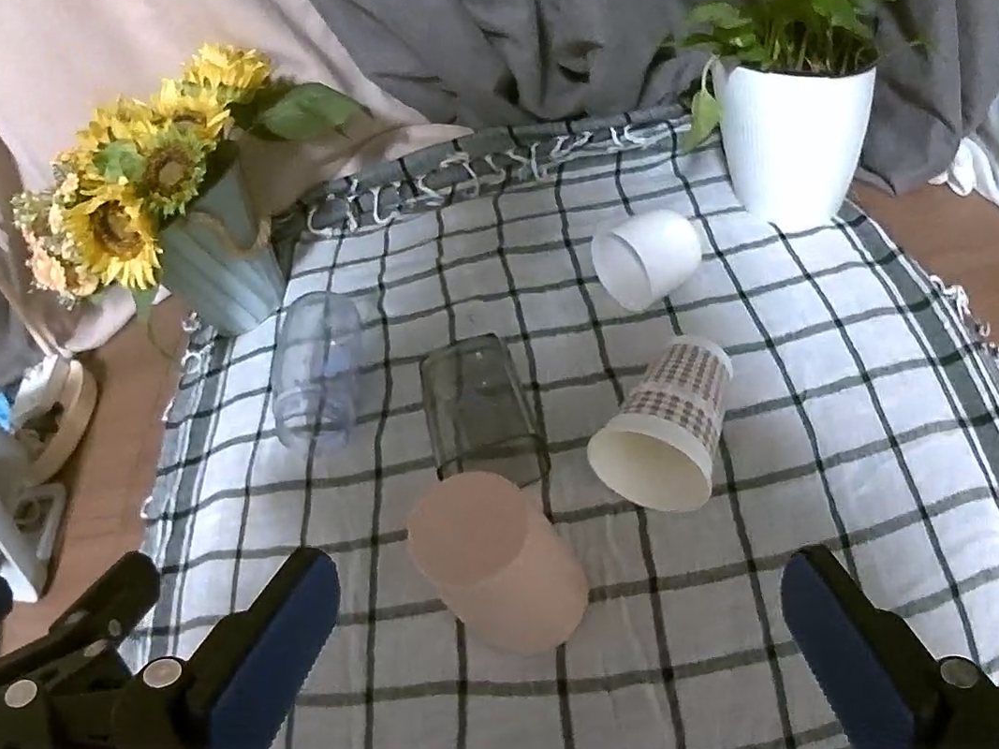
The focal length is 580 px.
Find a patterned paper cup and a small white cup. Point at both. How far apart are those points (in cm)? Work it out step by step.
Patterned paper cup: pixel (641, 437), depth ≈ 32.2 cm
Small white cup: pixel (646, 255), depth ≈ 40.1 cm
Gap in the image plane ≈ 12.4 cm
Depth gap = 40.1 − 32.2 = 7.9 cm
Straight-line distance = √(gap in the image plane² + depth gap²) = √(12.4² + 7.9²) = 14.7 cm
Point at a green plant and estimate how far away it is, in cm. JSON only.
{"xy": [797, 19], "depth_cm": 36.3}
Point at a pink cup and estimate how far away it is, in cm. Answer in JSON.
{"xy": [491, 555], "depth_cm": 23.5}
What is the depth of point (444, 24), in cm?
45.5
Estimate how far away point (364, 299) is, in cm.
52.6
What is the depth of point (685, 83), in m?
0.56
